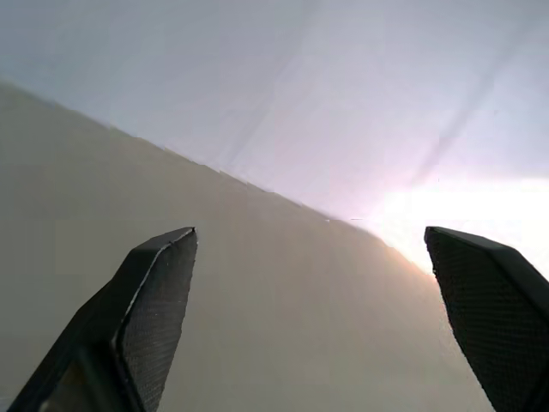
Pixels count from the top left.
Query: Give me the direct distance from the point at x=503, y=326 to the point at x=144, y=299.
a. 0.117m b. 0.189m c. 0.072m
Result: c. 0.072m
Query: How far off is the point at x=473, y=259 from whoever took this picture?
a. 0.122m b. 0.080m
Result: b. 0.080m
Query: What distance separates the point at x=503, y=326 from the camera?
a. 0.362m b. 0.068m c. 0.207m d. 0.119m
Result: b. 0.068m
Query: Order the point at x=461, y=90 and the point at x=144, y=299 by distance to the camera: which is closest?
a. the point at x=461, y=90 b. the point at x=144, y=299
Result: b. the point at x=144, y=299
